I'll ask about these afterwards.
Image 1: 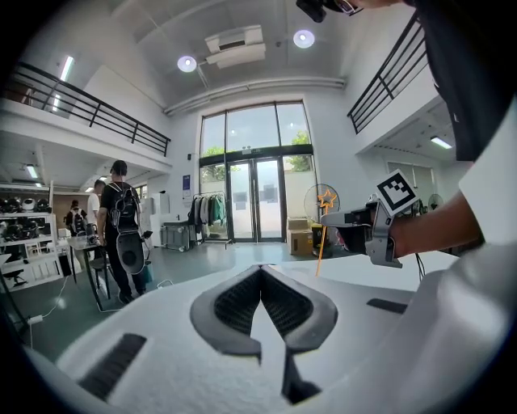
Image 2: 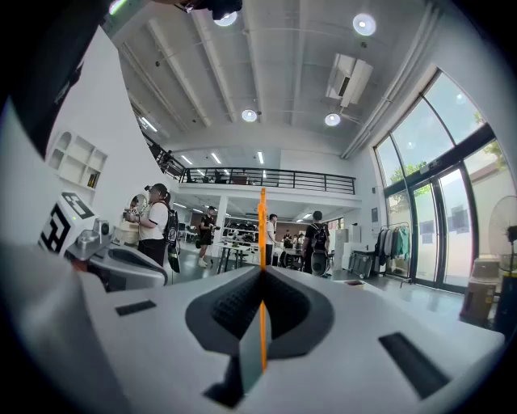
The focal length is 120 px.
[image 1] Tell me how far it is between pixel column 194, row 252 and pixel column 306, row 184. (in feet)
12.0 ft
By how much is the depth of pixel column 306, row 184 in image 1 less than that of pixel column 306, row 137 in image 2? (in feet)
5.9 ft
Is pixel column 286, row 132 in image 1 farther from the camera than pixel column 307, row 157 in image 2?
nope
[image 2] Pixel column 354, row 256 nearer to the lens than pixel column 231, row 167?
yep
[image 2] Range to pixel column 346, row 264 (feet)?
12.7 ft
